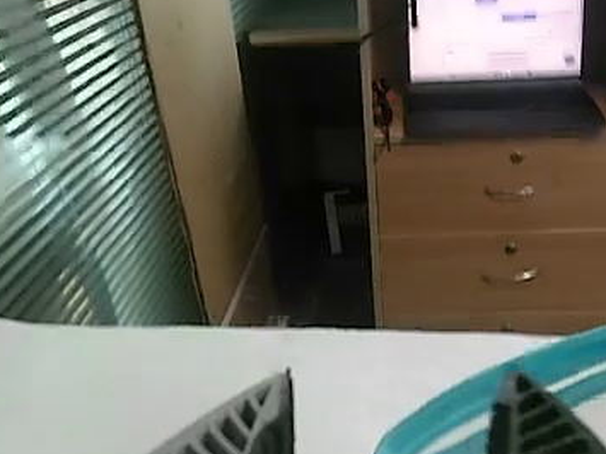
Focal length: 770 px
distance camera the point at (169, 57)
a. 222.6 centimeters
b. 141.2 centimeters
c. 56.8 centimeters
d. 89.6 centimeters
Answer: b. 141.2 centimeters
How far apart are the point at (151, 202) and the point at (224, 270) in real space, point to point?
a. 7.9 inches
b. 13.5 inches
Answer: b. 13.5 inches
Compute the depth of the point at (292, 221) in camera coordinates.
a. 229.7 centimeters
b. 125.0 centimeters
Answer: a. 229.7 centimeters
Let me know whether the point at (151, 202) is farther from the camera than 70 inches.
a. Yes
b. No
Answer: b. No
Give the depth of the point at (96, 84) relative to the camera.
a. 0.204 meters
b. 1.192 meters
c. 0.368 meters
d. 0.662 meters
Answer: b. 1.192 meters
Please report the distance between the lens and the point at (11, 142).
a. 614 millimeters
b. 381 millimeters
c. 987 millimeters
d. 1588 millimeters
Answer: c. 987 millimeters
